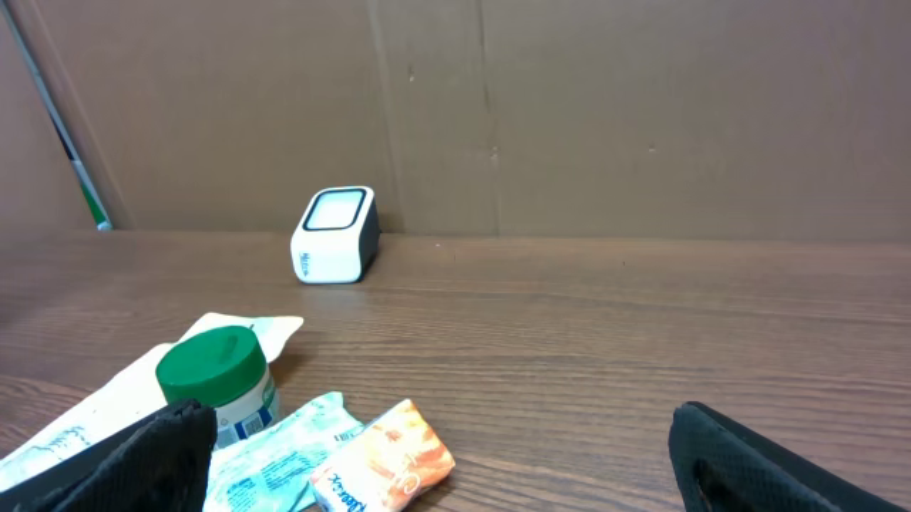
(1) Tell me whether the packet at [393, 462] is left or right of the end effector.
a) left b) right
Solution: a)
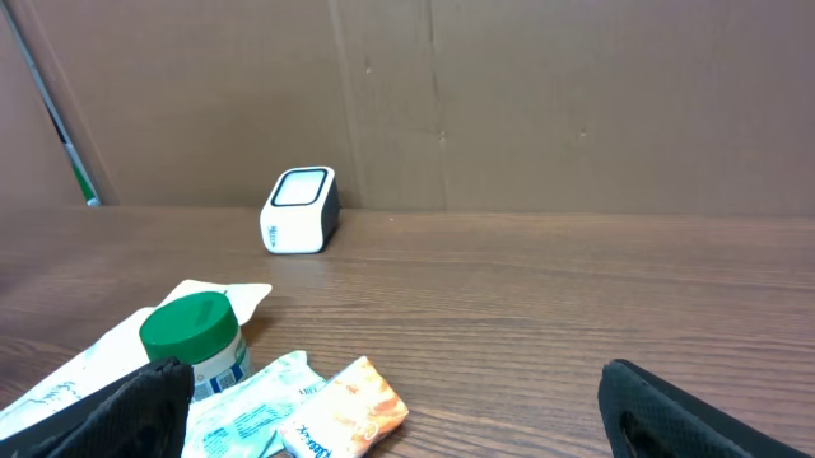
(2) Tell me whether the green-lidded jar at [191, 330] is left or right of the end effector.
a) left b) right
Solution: a)
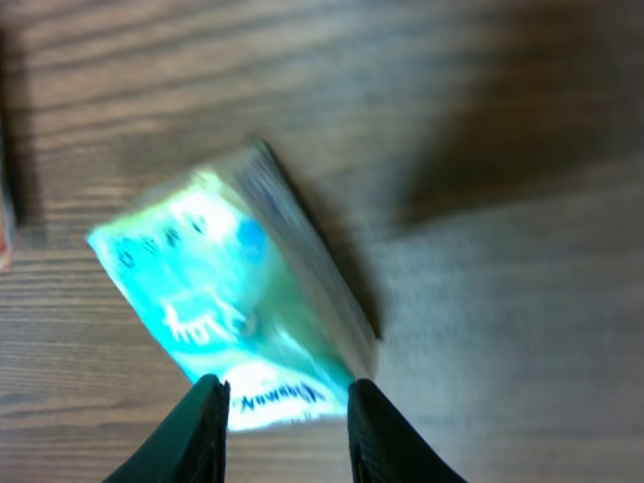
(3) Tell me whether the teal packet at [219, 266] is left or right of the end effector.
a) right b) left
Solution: b)
